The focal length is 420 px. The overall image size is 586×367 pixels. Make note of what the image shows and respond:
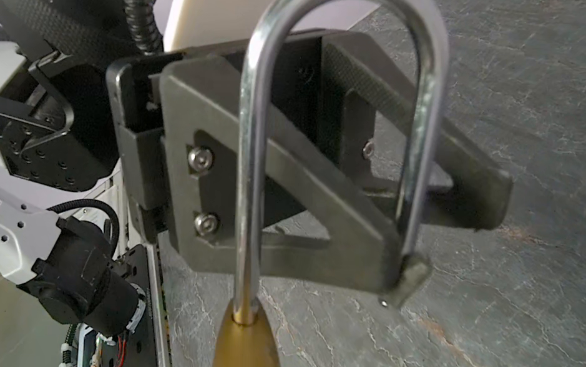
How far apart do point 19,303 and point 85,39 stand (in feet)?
2.056

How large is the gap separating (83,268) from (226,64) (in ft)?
1.187

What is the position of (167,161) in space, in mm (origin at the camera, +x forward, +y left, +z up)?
(130, 41, 7)

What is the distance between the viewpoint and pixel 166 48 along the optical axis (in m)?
0.150

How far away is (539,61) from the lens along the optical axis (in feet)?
1.531

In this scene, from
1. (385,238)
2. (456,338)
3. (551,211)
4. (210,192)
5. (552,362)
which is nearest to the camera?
(385,238)

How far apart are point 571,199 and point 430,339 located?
0.506 feet

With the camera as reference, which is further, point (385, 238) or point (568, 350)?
point (568, 350)

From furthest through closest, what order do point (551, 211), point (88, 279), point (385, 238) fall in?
1. point (88, 279)
2. point (551, 211)
3. point (385, 238)

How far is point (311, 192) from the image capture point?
0.102 metres

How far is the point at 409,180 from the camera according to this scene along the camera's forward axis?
10.0cm

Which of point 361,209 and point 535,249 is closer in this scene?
point 361,209

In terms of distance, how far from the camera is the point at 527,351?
315 mm

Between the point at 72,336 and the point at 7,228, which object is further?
the point at 72,336

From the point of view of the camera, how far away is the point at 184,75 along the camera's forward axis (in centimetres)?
11.9

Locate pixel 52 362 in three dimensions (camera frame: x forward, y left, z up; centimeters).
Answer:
(51.7, 31.6, -22.0)

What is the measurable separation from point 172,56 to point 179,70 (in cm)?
2.6

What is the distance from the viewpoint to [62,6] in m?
0.166

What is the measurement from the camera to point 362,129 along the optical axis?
16.6 cm

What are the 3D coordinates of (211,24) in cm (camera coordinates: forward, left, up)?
(14.7, 3.0, 5.3)

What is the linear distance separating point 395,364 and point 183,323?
0.776ft

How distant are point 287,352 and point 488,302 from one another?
0.172m

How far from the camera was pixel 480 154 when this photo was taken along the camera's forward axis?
0.406 ft
